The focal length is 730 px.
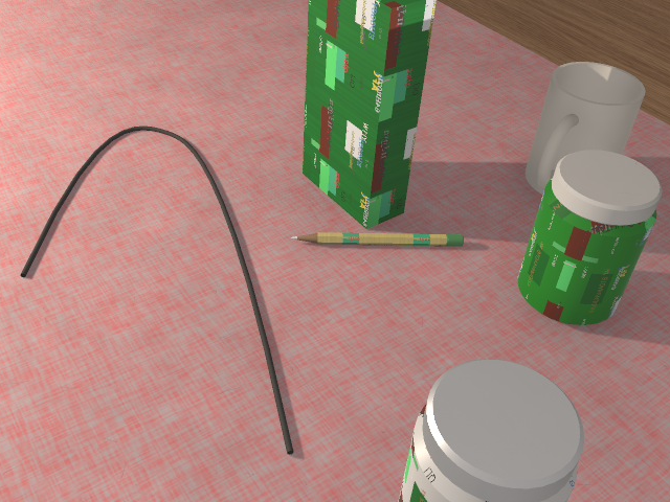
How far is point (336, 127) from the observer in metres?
0.562

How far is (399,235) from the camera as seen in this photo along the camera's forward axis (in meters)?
0.564

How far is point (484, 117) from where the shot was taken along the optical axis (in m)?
0.722

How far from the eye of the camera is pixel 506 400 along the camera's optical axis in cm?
27.6

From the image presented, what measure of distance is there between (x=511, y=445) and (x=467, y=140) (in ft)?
1.524

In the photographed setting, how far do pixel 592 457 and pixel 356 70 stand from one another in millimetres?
294

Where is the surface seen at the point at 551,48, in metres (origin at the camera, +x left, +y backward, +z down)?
(-0.764, -2.616, -0.716)

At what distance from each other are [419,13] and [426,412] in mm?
299

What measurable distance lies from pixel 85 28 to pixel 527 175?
0.518 metres

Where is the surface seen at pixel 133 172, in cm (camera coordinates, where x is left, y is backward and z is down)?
(17.2, -62.1, -6.7)

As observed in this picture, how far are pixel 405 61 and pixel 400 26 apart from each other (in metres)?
0.028

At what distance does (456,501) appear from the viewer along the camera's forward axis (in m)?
0.264

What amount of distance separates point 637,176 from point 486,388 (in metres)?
0.254

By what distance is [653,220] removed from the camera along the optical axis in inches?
18.43

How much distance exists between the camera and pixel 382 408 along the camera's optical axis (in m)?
0.451

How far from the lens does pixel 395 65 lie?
0.493 metres

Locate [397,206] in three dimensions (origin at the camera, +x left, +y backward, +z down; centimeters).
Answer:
(-5.0, -58.7, -3.6)

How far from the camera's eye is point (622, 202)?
448 millimetres
